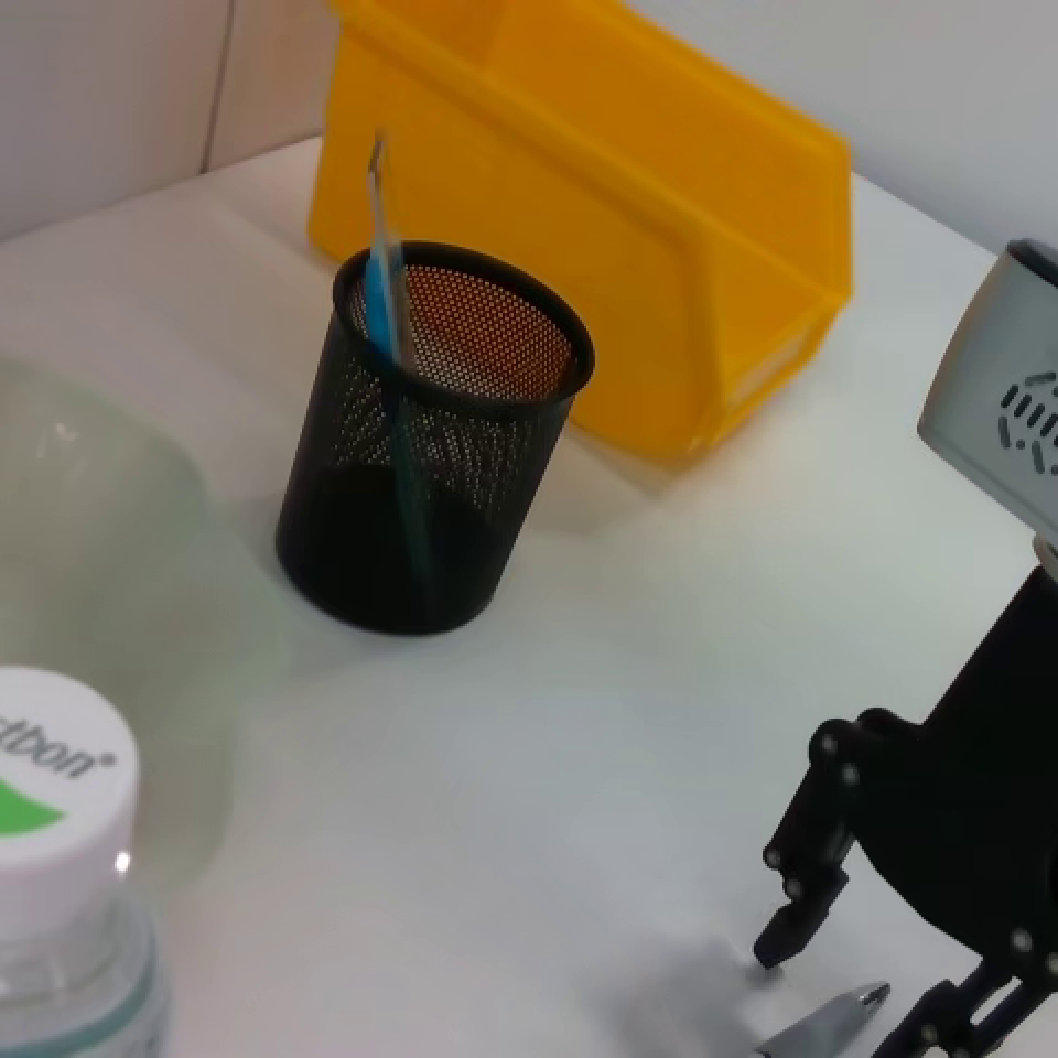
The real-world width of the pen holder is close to 3 in.
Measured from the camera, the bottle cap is 7 in away.
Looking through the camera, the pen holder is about 16 in away.
